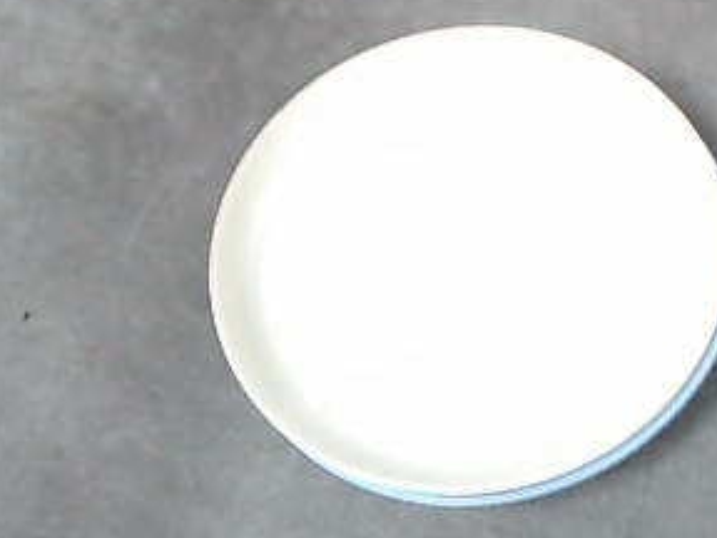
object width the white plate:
20.2 cm
